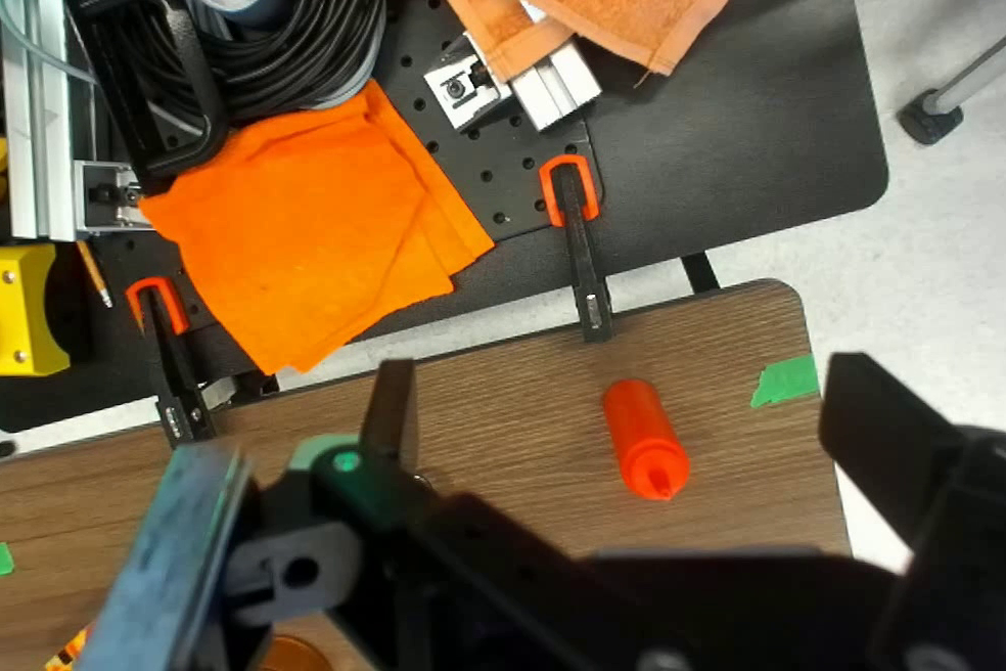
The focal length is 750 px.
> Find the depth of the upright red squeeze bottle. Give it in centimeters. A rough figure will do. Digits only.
39
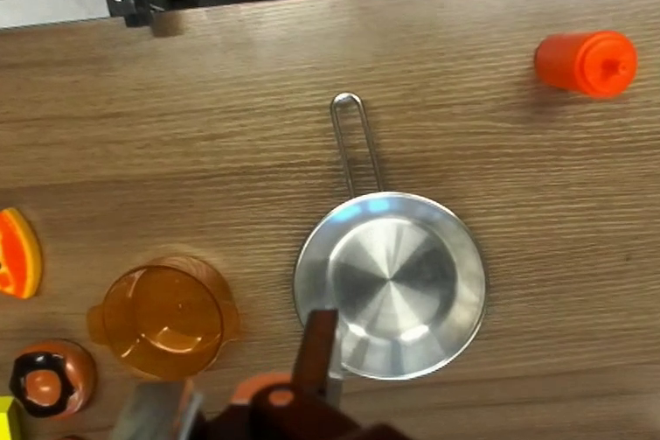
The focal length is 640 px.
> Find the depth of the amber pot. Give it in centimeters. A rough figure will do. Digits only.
47
